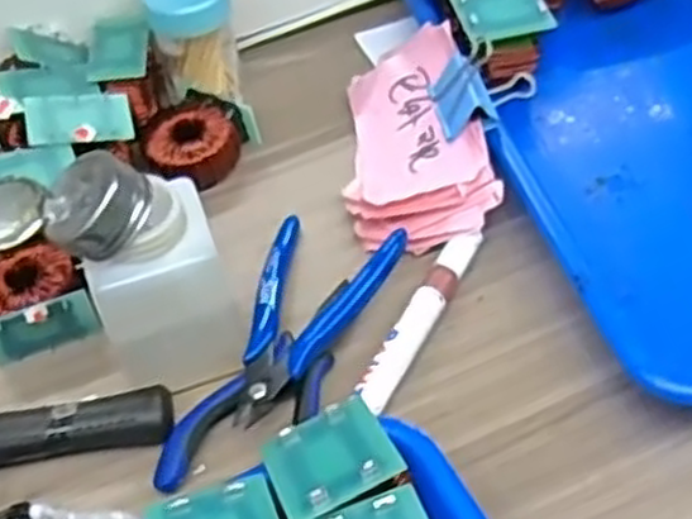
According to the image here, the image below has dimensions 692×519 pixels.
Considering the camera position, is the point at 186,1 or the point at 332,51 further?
the point at 332,51

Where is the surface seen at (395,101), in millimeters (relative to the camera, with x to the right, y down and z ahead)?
(27, -85, 522)

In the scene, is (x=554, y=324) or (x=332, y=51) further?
(x=332, y=51)

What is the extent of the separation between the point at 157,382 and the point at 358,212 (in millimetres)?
130

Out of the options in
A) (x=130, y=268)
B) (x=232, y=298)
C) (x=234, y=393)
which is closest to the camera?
(x=130, y=268)

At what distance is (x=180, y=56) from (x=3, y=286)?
15.8 cm

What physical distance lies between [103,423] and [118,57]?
202 millimetres

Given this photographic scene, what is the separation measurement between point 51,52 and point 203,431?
0.230 meters

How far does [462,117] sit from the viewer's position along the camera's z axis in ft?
1.577

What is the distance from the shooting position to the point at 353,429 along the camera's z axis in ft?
1.182

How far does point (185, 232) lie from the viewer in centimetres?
38.7

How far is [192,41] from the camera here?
521 millimetres

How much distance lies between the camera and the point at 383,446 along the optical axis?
0.345 m

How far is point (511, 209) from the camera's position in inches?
18.92

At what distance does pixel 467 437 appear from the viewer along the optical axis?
1.337 feet

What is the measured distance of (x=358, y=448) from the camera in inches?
13.76

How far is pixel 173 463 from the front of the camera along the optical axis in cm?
39.9

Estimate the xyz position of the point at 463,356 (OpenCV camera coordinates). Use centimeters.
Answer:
(5.3, 4.4, 43.4)

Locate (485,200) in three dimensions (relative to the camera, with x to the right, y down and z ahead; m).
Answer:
(0.066, -0.028, 0.459)

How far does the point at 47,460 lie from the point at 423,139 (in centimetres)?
23.8

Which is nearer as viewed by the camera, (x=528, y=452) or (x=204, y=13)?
(x=528, y=452)

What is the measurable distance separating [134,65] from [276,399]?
20.0cm

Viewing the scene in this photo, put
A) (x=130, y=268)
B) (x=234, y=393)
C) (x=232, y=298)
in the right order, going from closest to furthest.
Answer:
(x=130, y=268)
(x=234, y=393)
(x=232, y=298)
